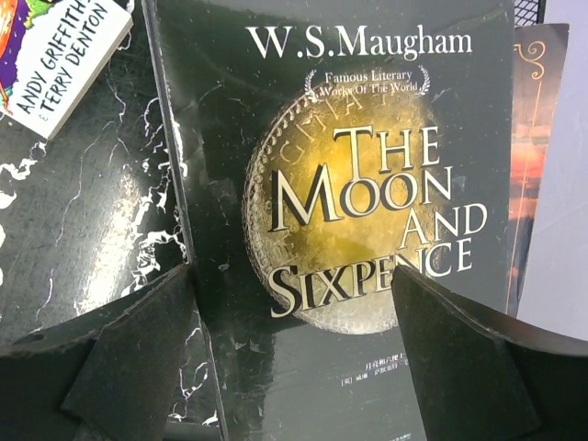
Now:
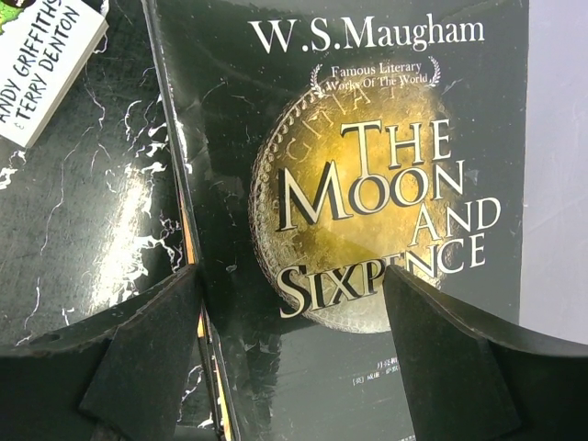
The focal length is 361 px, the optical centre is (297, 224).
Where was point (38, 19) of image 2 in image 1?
[67, 15]
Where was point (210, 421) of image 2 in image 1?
[215, 418]
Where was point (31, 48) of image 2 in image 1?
[59, 42]
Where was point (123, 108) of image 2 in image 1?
[143, 104]
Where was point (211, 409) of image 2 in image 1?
[215, 406]
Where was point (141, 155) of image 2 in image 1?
[159, 151]
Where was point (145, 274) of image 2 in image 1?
[157, 269]
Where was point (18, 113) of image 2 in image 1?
[43, 105]
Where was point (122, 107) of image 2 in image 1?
[142, 103]
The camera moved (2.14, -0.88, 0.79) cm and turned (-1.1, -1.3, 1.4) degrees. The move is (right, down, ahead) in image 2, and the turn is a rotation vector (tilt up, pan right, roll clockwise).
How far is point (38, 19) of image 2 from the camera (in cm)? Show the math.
In image 1: (67, 15)
Lens distortion: small
Corrected for the turn = (67, 15) rotated by (1.1, 1.3, -1.4) degrees = (71, 14)
Shift in x = 71 - 38 = 33 px
Pixels from centre = 71 - 297 = -226 px
Depth = (focal length * move right - pixels from centre * move ahead) / shift = (361 * 2.14 - (-226) * 0.79) / 33 = (772.54 - (-178.54)) / 33 = 951.08 / 33 = 28.8 cm
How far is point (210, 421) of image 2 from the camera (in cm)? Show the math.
In image 1: (215, 418)
Lens distortion: small
Corrected for the turn = (215, 418) rotated by (1.1, 1.3, -1.4) degrees = (229, 410)
Shift in x = 229 - 210 = 19 px
Pixels from centre = 229 - 297 = -68 px
Depth = (focal length * move right - pixels from centre * move ahead) / shift = (361 * 2.14 - (-68) * 0.79) / 19 = (772.54 - (-53.72)) / 19 = 826.26 / 19 = 43.5 cm
